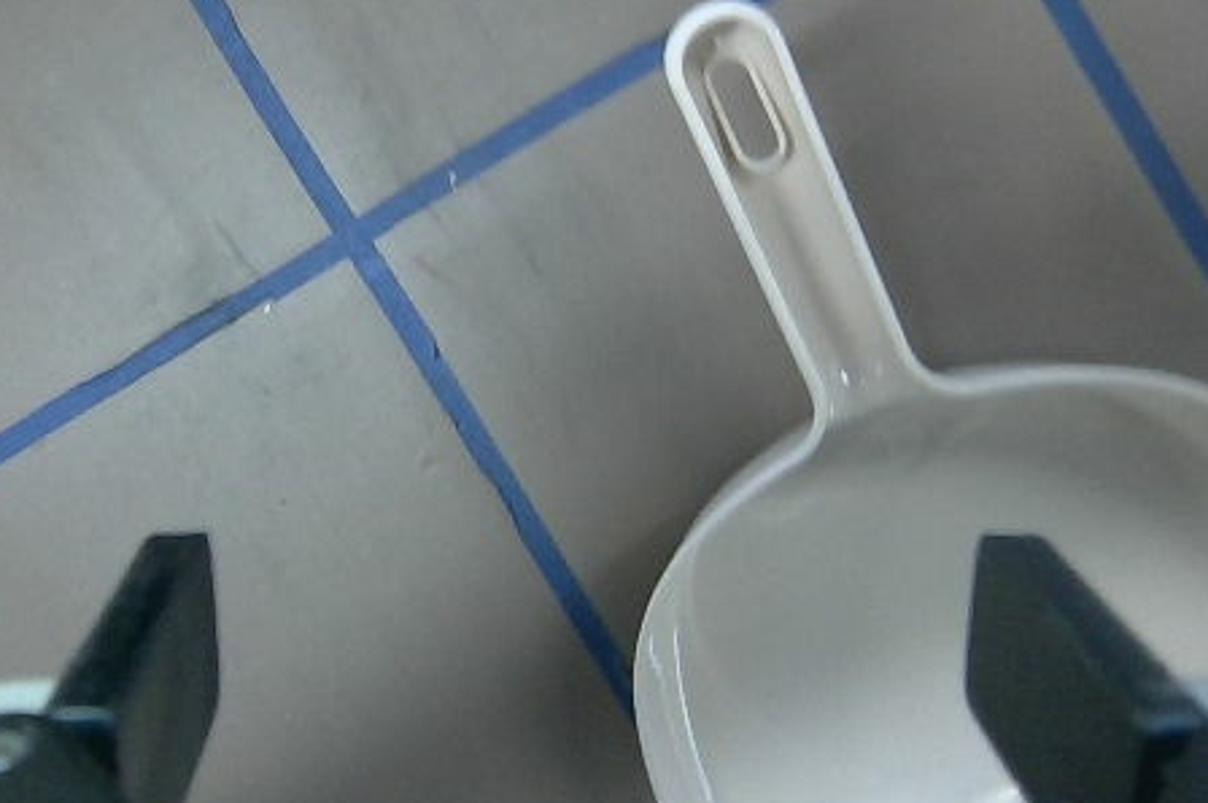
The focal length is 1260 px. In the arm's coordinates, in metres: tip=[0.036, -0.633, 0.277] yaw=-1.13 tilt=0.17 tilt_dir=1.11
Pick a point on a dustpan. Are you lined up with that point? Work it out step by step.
Dustpan: at (818, 753)
Where the gripper would land: (639, 333)
Error right in the picture ≈ 0.060 m
Error up in the picture ≈ -0.144 m
Picture right, in the arm's axes = (cos(yaw), sin(yaw)) = (cos(-1.13), sin(-1.13)) = (0.427, -0.904)
Picture up, in the arm's axes = (-sin(yaw), cos(yaw)) = (0.904, 0.427)
Move = error right × picture right + error up × picture up = 0.060 × (0.427, -0.904) + (-0.144) × (0.904, 0.427) = (-0.105, -0.116) m
Target = tip + move = (0.036, -0.633) + (-0.105, -0.116) = (-0.069, -0.749) m
Length of the move = √((-0.105)² + (-0.116)²) = 0.156 m
Lined up (within 0.02 m)? 0.156 ≥ 0.02, so no
